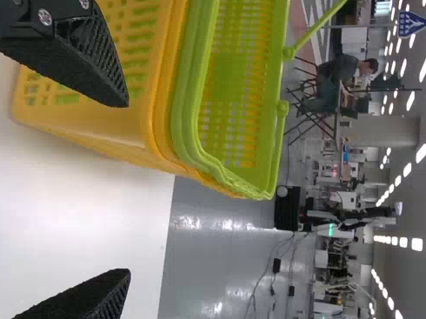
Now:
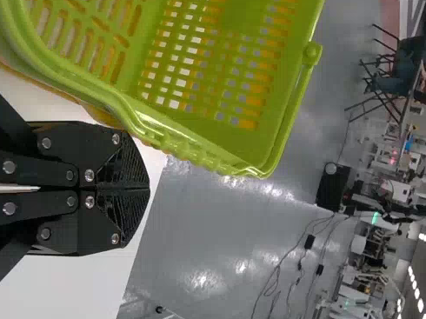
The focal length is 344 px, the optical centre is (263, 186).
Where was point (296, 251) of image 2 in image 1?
[266, 277]
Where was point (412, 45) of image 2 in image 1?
[329, 69]
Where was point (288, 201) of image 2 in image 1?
[249, 230]
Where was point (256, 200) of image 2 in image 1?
[221, 236]
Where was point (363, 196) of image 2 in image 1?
[317, 211]
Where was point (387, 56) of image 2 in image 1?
[309, 80]
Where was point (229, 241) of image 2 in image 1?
[203, 280]
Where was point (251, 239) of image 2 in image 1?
[223, 274]
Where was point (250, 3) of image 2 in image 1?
[230, 79]
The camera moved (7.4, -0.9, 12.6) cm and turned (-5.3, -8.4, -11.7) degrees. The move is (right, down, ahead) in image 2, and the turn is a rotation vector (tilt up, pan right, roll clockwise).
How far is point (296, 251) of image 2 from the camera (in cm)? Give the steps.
Match in image 1: (266, 277)
Lens distortion: small
Corrected for the turn = (266, 277) rotated by (5.3, 8.4, 11.7) degrees = (301, 248)
Shift in x = 301 - 296 = 5 px, too small to triangulate
Depth by eye: about 429.8 cm
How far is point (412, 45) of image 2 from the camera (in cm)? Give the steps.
Match in image 1: (329, 69)
Lens distortion: small
Corrected for the turn = (329, 69) rotated by (5.3, 8.4, 11.7) degrees = (414, 49)
Shift in y = 49 - 45 = 4 px, too small to triangulate
Depth by eye: about 420.6 cm
